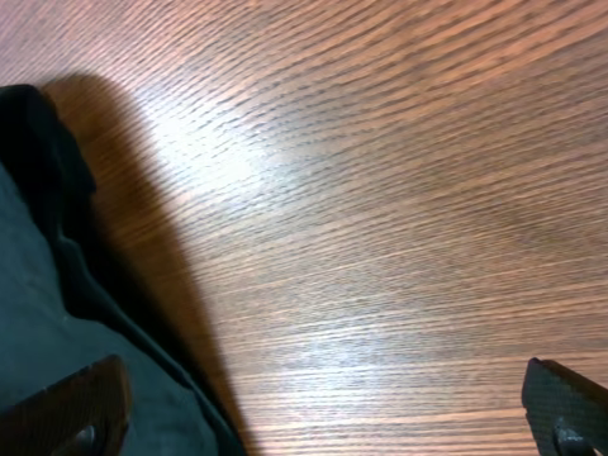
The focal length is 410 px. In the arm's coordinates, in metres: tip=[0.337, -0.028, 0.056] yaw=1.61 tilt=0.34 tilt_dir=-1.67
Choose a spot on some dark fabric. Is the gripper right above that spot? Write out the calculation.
Dark fabric: at (31, 321)
Where the gripper would land: (395, 258)
Gap right in the picture ≈ -0.208 m
Gap up in the picture ≈ -0.072 m
Picture right, in the arm's axes = (cos(yaw), sin(yaw)) = (cos(1.61), sin(1.61)) = (-0.039, 0.999)
Picture up, in the arm's axes = (-sin(yaw), cos(yaw)) = (-0.999, -0.039)
Move = gap right * picture right + gap up * picture up = -0.208 * (-0.039, 0.999) + (-0.072) * (-0.999, -0.039) = (0.080, -0.205) m
New position = tip + move = (0.337, -0.028) + (0.080, -0.205) = (0.417, -0.233) m
Length of the move = sqrt(0.080^2 + (-0.205)^2) = 0.220 m
Lined up (within 0.02 m)? 0.220 >= 0.02, so no
